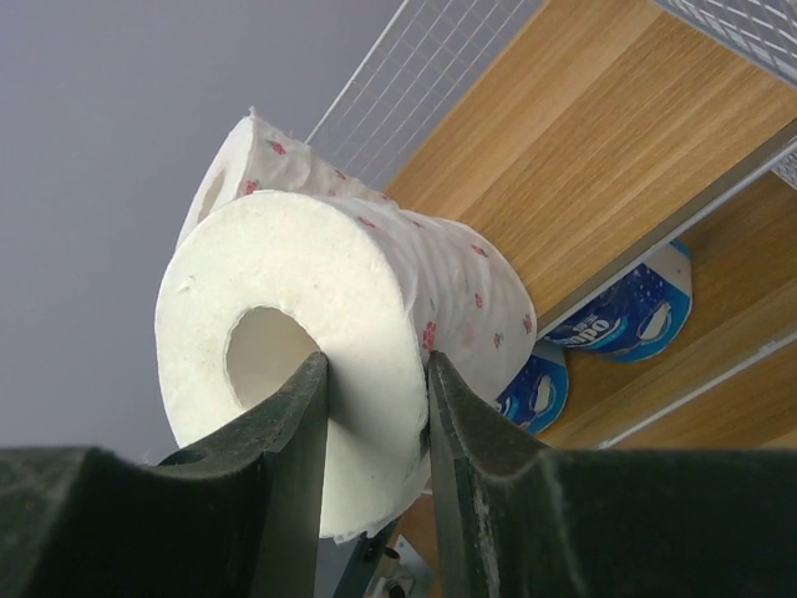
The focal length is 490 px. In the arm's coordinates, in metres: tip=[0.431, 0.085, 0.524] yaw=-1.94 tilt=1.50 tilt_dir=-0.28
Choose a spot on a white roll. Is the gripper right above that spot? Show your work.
White roll: pixel (283, 277)
Spot straight below the gripper: (381, 366)
Gap right in the picture: about 0.001 m
Gap up in the picture: about 0.017 m
Picture right, in the arm's axes = (cos(yaw), sin(yaw)) = (cos(-1.94), sin(-1.94)) = (-0.361, -0.933)
Picture up, in the arm's axes = (-sin(yaw), cos(yaw)) = (0.933, -0.361)
Move = gap right * picture right + gap up * picture up = 0.001 * (-0.361, -0.933) + 0.017 * (0.933, -0.361) = (0.016, -0.007) m
New position = tip + move = (0.431, 0.085) + (0.016, -0.007) = (0.447, 0.078) m
Length of the move = sqrt(0.016^2 + (-0.007)^2) = 0.017 m
Lined up (within 0.02 m)? 0.017 < 0.02, so yes
